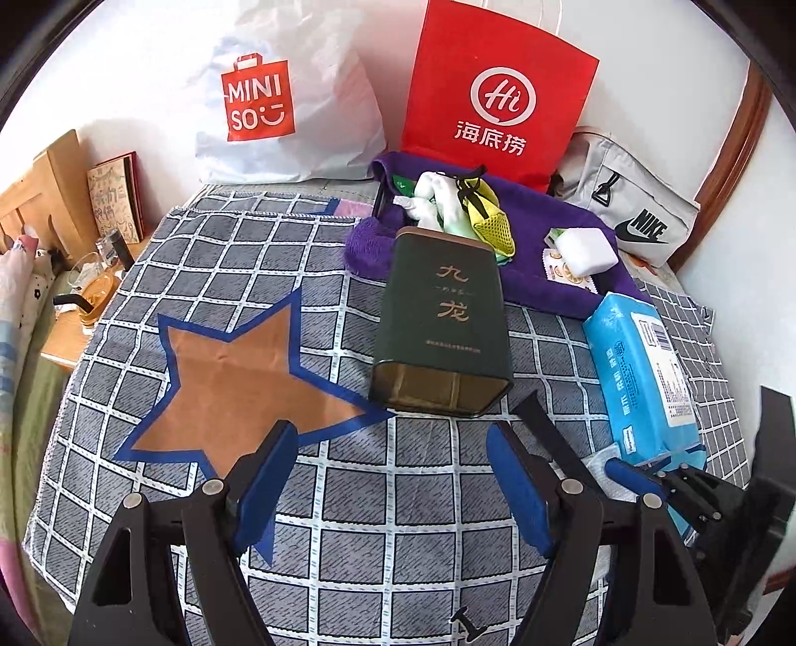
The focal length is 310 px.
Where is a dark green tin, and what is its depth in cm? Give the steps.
Pixel: (443, 318)
Edges: (379, 316), (508, 329)
Size in the image = sqrt((508 - 379)**2 + (329 - 316)**2) = 130 px
True size ~ 7.8 cm
Distance = focal length * true size / size in the image = 310 * 7.8 / 130 = 18.6 cm
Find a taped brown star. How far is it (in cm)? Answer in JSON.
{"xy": [234, 383], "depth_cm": 19.1}
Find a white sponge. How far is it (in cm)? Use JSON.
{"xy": [587, 249], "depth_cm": 27.2}
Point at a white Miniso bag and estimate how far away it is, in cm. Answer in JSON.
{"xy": [279, 100], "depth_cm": 21.5}
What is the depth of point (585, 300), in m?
0.257
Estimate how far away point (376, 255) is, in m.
0.244
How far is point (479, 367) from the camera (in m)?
0.159
